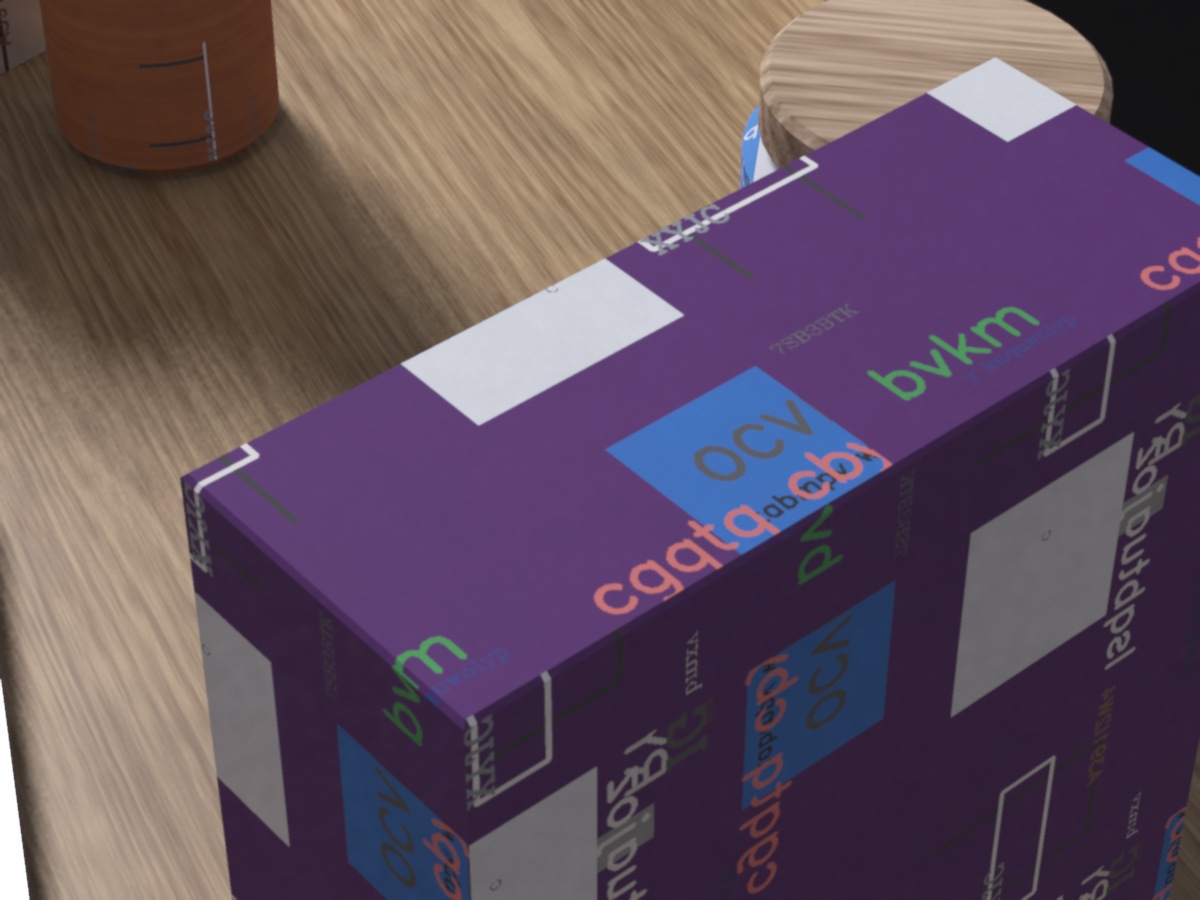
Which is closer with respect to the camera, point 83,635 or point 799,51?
point 799,51

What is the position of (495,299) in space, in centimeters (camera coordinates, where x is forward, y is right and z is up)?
(78.4, -2.7, 3.9)

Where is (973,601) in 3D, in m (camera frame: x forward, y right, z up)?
(0.429, 0.054, -0.022)

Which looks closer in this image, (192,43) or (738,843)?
(738,843)

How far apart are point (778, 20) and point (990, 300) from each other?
1.554ft

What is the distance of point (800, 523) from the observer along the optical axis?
389 mm

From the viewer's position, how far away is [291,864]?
42.6 cm

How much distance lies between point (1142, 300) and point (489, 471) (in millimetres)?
99

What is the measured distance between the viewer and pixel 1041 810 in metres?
0.480

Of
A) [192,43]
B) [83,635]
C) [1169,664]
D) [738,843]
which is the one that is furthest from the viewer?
[192,43]

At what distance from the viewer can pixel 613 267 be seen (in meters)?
0.430

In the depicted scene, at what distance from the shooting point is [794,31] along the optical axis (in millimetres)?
624

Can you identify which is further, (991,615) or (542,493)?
(991,615)

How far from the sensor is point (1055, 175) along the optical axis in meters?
0.447

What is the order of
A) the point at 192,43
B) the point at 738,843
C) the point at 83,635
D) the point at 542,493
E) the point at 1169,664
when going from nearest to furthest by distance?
the point at 542,493 → the point at 738,843 → the point at 1169,664 → the point at 83,635 → the point at 192,43

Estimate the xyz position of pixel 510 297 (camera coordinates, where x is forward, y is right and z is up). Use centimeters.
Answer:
(78.5, -2.3, 4.0)

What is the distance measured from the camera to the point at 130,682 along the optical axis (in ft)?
2.225

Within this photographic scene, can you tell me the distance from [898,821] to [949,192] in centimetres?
9.4

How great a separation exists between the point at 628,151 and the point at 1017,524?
422 millimetres

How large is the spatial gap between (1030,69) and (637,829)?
0.263 m

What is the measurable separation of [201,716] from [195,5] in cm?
21.3

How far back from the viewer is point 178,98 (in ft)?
2.638

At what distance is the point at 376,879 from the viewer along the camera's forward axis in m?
0.404
